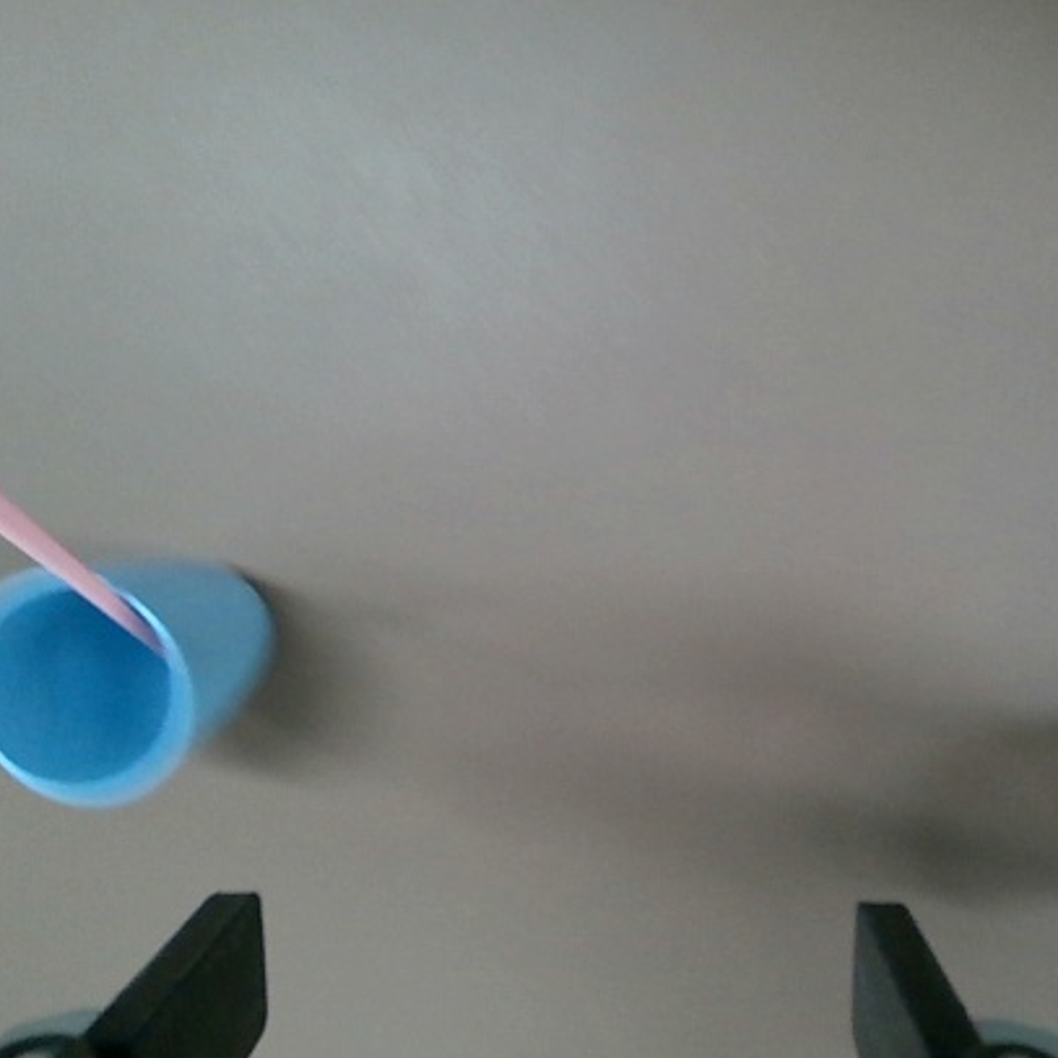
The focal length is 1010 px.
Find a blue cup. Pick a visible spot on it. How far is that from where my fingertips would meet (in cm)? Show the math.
Where the fingertips would meet: at (569, 924), depth: about 16.4 cm
Blue cup: at (89, 716), depth: about 39.4 cm
Ahead = object depth - fingertip depth = 39.4 - 16.4 = 23.0 cm
Right of the fingertips: about -20.4 cm
Down from the fingertips: about 0.3 cm
Distance = sqrt(ahead^2 + right^2 + down^2) = sqrt(23.0^2 + (-20.4)^2 + 0.3^2) = 30.7 cm
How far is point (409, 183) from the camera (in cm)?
41.0
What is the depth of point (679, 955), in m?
0.46
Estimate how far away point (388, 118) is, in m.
0.41
